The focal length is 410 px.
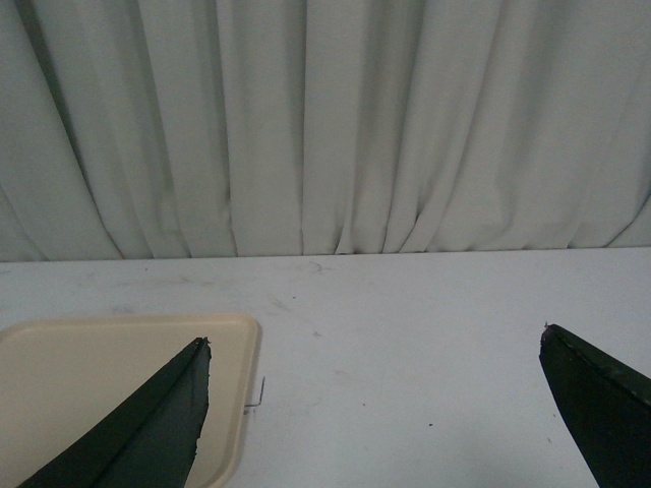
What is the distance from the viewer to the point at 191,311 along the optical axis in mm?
518

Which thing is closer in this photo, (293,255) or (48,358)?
(48,358)

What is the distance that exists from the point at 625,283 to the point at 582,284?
0.199ft

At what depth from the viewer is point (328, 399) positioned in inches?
15.73

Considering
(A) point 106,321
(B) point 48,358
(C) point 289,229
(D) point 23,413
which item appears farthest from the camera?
(C) point 289,229

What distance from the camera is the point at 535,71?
475 millimetres

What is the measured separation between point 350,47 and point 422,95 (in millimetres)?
100

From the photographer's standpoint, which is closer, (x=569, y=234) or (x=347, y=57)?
(x=347, y=57)

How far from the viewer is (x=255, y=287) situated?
1.840ft

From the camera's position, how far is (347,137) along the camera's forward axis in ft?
1.62

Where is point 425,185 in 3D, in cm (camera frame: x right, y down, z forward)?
(13.4, -8.5, 54.6)

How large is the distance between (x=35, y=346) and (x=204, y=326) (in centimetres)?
19.3

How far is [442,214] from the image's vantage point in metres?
0.57

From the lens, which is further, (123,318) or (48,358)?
(123,318)

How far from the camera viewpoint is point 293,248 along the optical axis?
2.021ft

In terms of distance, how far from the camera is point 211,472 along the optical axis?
0.33 m

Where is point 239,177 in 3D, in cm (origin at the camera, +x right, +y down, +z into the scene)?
(-11.1, -9.2, 52.2)

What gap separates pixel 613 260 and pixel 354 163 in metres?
0.43

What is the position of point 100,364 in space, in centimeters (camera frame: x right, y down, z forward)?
(-24.7, 12.7, 44.0)

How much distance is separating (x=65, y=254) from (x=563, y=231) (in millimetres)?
750

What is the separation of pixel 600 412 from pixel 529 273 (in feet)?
1.83

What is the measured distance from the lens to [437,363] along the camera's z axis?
1.437ft

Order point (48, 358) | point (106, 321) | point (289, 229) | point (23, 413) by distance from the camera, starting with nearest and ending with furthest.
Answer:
point (23, 413)
point (48, 358)
point (106, 321)
point (289, 229)
